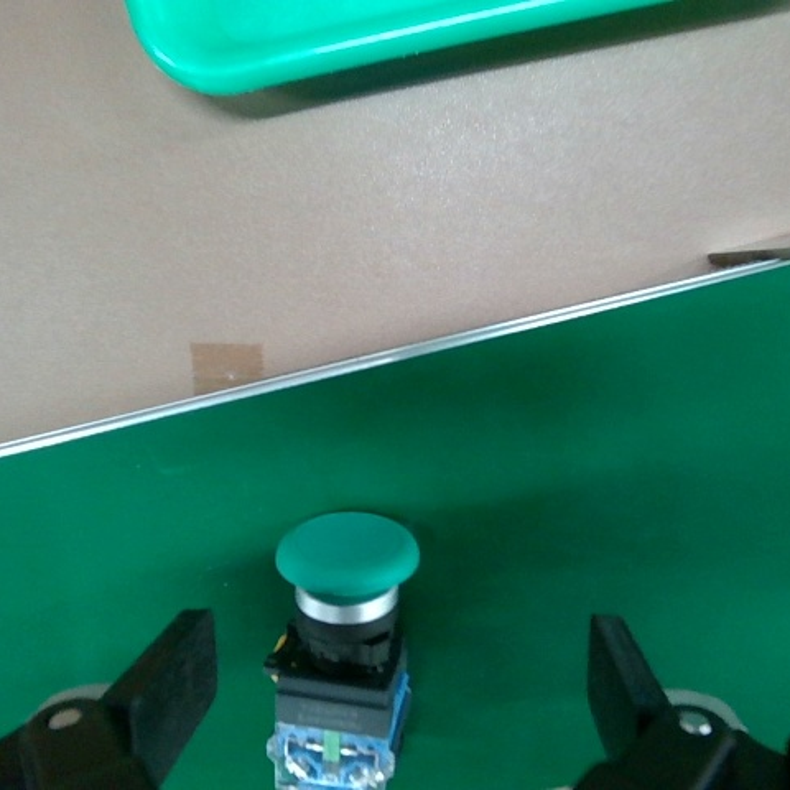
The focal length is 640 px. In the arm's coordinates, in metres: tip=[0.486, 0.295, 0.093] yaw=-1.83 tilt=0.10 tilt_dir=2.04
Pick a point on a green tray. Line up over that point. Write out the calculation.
Green tray: at (218, 45)
Spot straight below the gripper: (420, 579)
Offset right in the picture: about -0.075 m
Offset up in the picture: about 0.169 m
Picture right, in the arm's axes = (cos(yaw), sin(yaw)) = (cos(-1.83), sin(-1.83)) = (-0.256, -0.967)
Picture up, in the arm's axes = (-sin(yaw), cos(yaw)) = (0.967, -0.256)
Move = offset right * picture right + offset up * picture up = -0.075 * (-0.256, -0.967) + 0.169 * (0.967, -0.256) = (0.183, 0.029) m
New position = tip + move = (0.486, 0.295) + (0.183, 0.029) = (0.669, 0.324) m
Length of the move = sqrt(0.183^2 + 0.029^2) = 0.185 m
Lined up to begin with (within 0.02 m)? 0.185 >= 0.02, so no
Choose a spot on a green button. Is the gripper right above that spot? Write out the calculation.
Green button: at (344, 558)
Spot straight below the gripper: (420, 579)
Offset right in the picture: about -0.019 m
Offset up in the picture: about 0.015 m
Picture right, in the arm's axes = (cos(yaw), sin(yaw)) = (cos(-1.83), sin(-1.83)) = (-0.256, -0.967)
Picture up, in the arm's axes = (-sin(yaw), cos(yaw)) = (0.967, -0.256)
Move = offset right * picture right + offset up * picture up = -0.019 * (-0.256, -0.967) + 0.015 * (0.967, -0.256) = (0.019, 0.015) m
New position = tip + move = (0.486, 0.295) + (0.019, 0.015) = (0.505, 0.310) m
Length of the move = sqrt(0.019^2 + 0.015^2) = 0.024 m
Lined up (within 0.02 m)? 0.024 >= 0.02, so no
